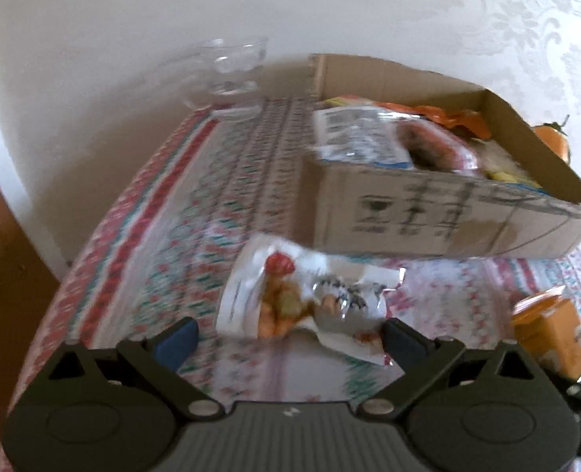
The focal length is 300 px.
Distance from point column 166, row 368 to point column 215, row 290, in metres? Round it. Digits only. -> 0.10
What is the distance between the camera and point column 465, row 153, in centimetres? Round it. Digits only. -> 20
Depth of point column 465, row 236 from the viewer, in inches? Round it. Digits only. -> 7
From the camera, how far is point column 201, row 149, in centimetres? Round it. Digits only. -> 28
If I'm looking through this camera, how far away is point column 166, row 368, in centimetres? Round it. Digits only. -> 7
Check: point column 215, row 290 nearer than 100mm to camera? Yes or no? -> No
